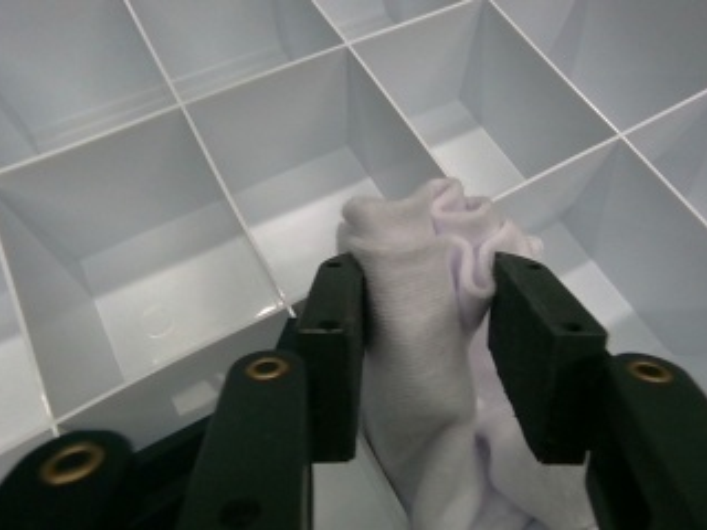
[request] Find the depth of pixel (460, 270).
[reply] 108 millimetres.
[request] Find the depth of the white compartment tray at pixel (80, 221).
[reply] 240 millimetres.
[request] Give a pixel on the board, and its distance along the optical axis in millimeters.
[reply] I can't see the board here.
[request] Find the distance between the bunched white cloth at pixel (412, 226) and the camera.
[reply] 108 millimetres.
